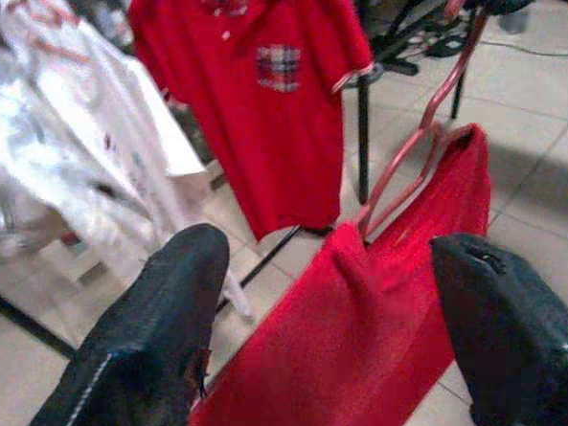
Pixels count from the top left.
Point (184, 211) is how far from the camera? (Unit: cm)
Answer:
Point (184, 211) lies at roughly 63 centimeters from the camera.
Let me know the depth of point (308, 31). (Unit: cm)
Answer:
The z-distance from the camera to point (308, 31) is 71 centimeters.
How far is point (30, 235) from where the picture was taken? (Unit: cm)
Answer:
From where the picture was taken, point (30, 235) is about 47 centimeters away.
